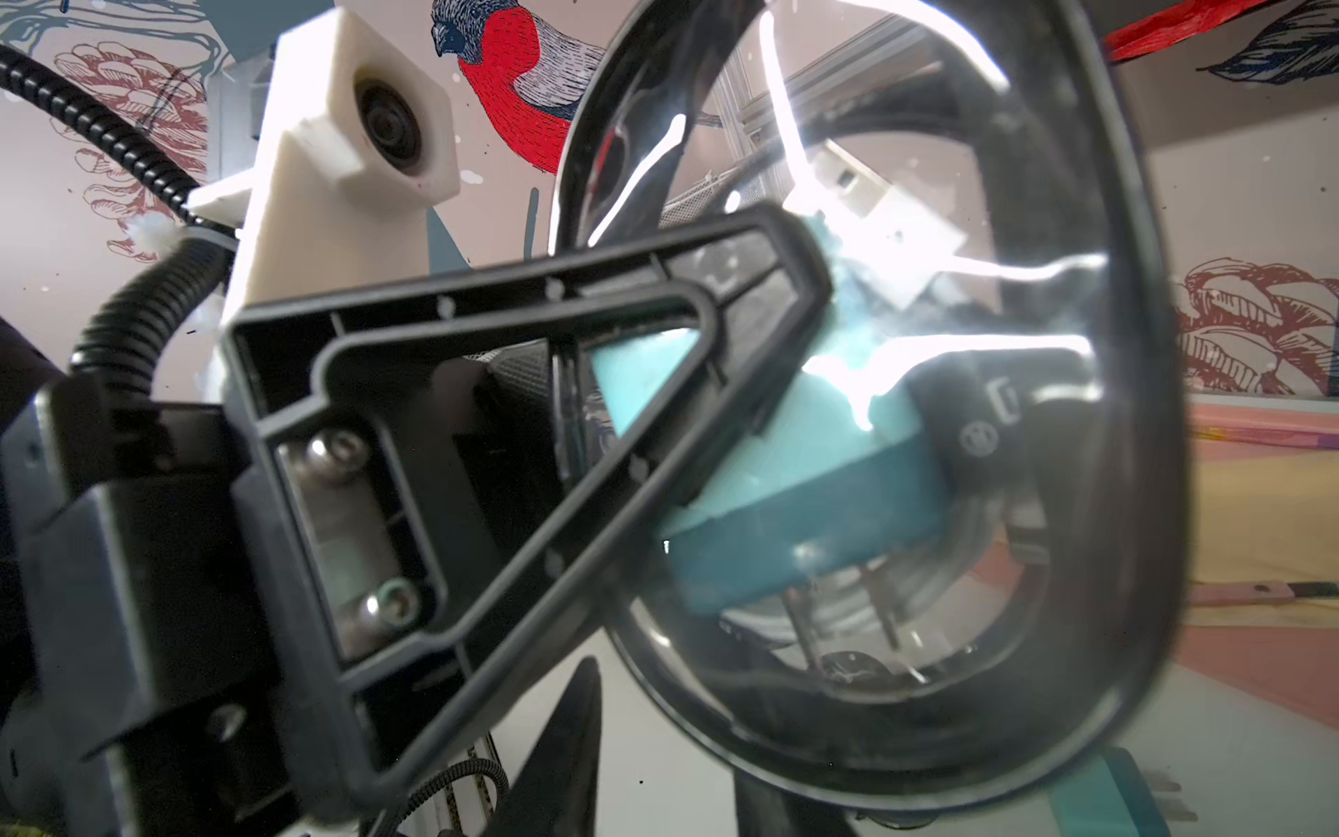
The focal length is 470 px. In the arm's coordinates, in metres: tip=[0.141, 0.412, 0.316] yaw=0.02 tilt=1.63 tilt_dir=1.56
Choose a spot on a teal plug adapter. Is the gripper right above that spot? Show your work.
Teal plug adapter: pixel (796, 493)
Spot straight below the gripper: (667, 681)
Error right in the picture ≈ 0.036 m
Error up in the picture ≈ -0.016 m (measured in the arm's xy plane; from this camera angle, the point appears above the landing spot)
Picture right, in the arm's axes = (cos(yaw), sin(yaw)) = (cos(0.02), sin(0.02)) = (1.000, 0.020)
Picture up, in the arm's axes = (-sin(yaw), cos(yaw)) = (-0.020, 1.000)
Move = error right × picture right + error up × picture up = 0.036 × (1.000, 0.020) + (-0.016) × (-0.020, 1.000) = (0.036, -0.015) m
Target = tip + move = (0.141, 0.412) + (0.036, -0.015) = (0.177, 0.397) m
Length of the move = √(0.036² + (-0.015)²) = 0.039 m
Lined up (within 0.02 m)? 0.039 ≥ 0.02, so no
